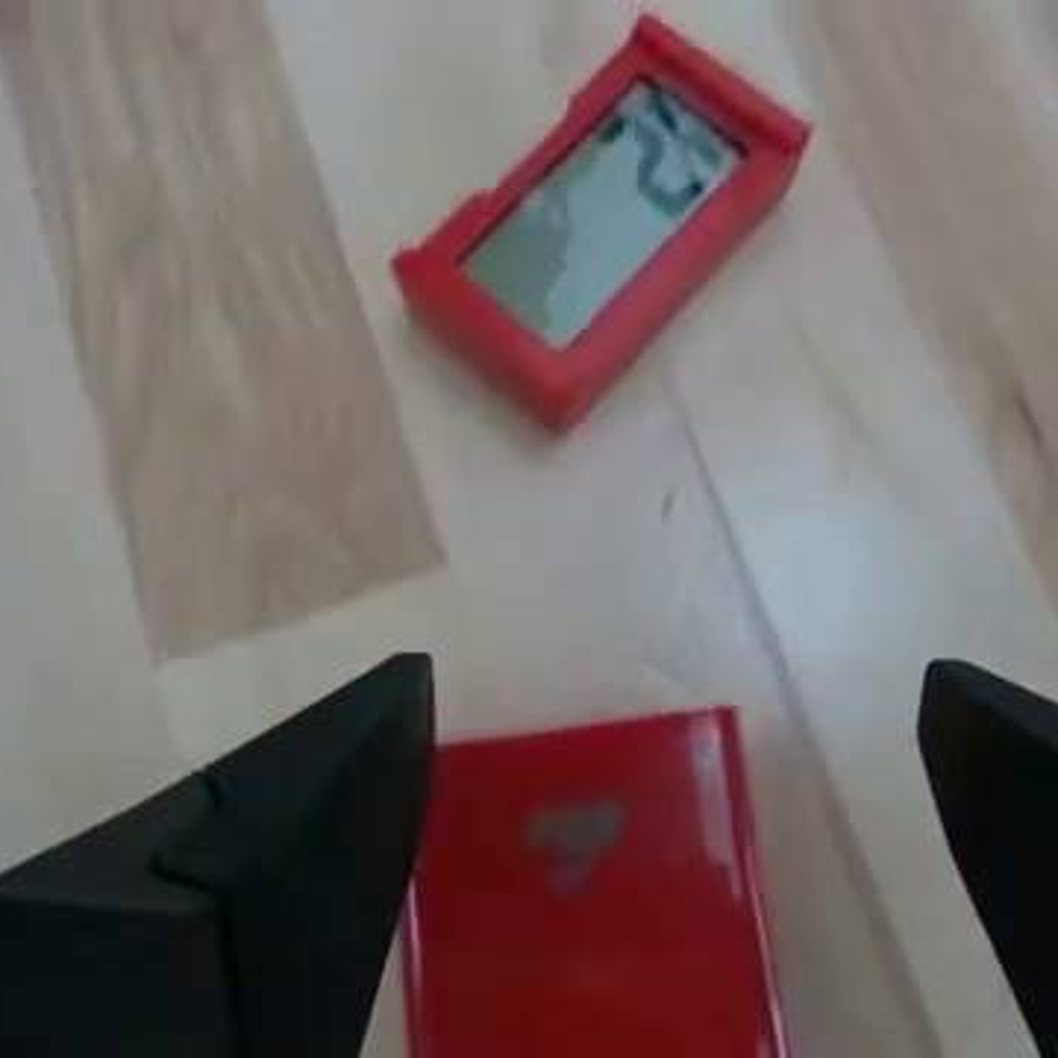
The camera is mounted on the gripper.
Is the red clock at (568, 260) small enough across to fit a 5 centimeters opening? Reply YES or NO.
YES
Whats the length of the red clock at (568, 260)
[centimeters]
6.4 centimeters
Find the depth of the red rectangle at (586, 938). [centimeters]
12.4 centimeters
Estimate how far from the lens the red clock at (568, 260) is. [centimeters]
14.8 centimeters
